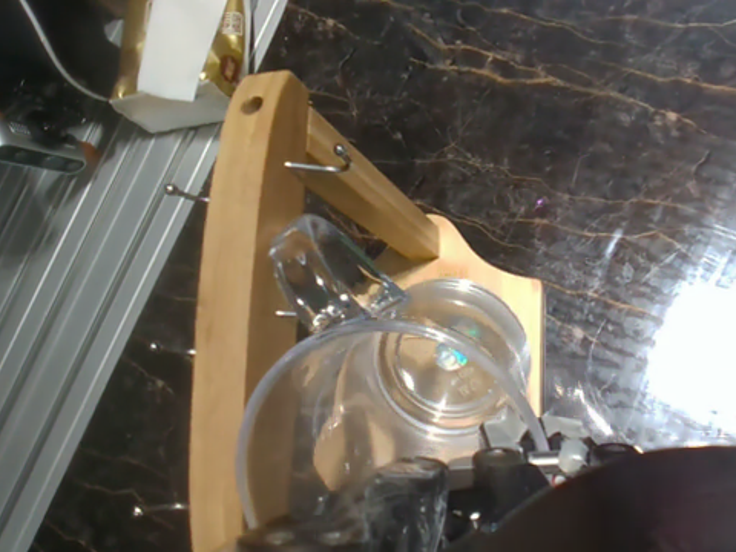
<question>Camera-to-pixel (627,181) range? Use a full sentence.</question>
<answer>Relative to the camera, pixel (627,181) sits at a depth of 42.3 cm.</answer>
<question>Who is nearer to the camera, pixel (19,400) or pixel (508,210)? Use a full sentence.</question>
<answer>Looking at pixel (19,400) and pixel (508,210), the camera sits closer to pixel (508,210).</answer>
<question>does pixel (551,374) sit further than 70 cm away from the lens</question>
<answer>No.</answer>
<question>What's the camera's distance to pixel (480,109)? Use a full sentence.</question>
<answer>Seen from the camera, pixel (480,109) lies at a depth of 46.9 cm.</answer>
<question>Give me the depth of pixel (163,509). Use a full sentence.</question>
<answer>Pixel (163,509) sits 48.7 cm from the camera.</answer>
